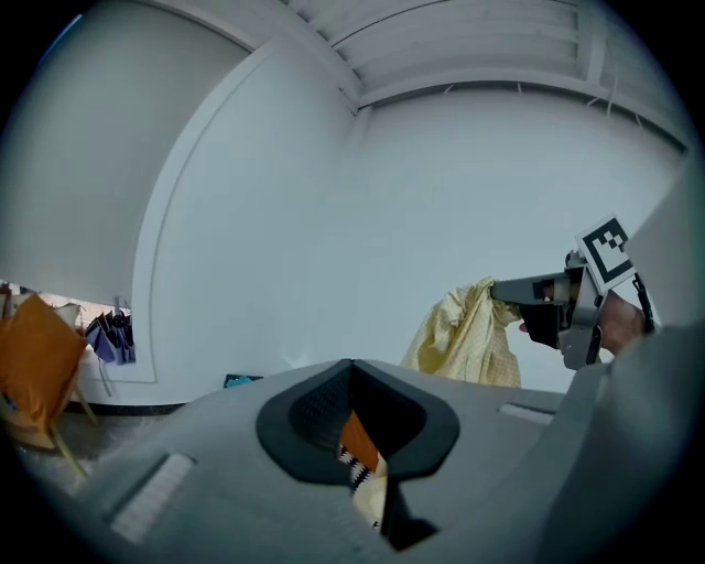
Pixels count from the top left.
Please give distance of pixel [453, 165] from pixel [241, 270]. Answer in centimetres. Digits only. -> 126.9
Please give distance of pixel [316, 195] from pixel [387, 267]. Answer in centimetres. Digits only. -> 65.0
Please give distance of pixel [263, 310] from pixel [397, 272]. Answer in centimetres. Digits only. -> 77.6
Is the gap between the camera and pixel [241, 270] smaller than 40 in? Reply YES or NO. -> YES
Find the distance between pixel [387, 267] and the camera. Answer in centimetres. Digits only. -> 87.2
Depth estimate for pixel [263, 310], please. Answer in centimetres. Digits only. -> 89.4
